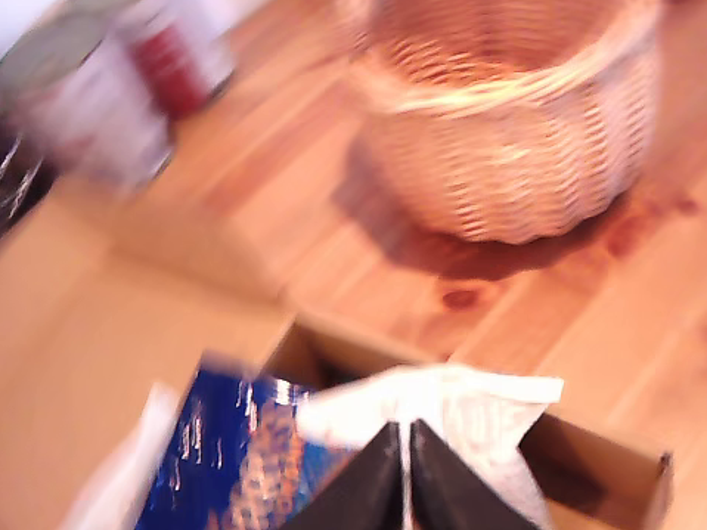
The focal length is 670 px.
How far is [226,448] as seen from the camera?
31.8 cm

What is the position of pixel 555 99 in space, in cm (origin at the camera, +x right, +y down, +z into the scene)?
(10.2, -8.3, 33.8)

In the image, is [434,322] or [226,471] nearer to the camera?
[226,471]

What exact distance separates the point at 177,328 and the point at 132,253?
0.252 feet

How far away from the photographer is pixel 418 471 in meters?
0.107

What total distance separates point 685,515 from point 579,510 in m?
0.047

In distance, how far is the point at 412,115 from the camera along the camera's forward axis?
362 mm

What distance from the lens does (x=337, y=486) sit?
0.101 m

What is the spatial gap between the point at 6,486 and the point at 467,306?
0.922 ft

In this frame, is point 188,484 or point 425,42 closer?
point 188,484

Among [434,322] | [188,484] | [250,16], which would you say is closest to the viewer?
[188,484]

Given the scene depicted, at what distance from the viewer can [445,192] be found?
392 millimetres

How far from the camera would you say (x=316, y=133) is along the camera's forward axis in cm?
57.0

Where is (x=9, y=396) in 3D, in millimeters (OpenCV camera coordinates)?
(-209, 80, 415)

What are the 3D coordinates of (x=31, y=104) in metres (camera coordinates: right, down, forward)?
(-0.248, -0.124, 0.537)

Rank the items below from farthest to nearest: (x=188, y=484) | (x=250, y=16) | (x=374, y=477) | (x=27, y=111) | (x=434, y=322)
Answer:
(x=250, y=16) → (x=27, y=111) → (x=434, y=322) → (x=188, y=484) → (x=374, y=477)

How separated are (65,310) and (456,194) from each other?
255 mm

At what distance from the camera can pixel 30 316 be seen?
439 millimetres

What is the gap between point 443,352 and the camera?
397mm

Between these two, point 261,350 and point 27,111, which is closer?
point 261,350

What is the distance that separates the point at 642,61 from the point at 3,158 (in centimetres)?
47.6

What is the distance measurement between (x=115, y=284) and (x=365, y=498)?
36.5 centimetres

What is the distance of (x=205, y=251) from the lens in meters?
0.380
